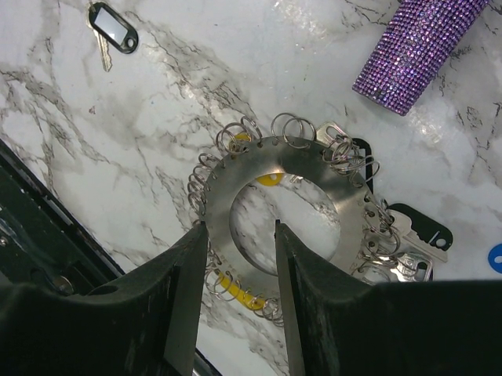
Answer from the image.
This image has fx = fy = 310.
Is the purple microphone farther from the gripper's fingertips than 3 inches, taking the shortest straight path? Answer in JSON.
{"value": true}
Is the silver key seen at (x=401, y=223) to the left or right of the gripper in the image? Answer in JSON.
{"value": "right"}
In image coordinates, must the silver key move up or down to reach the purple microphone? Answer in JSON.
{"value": "up"}
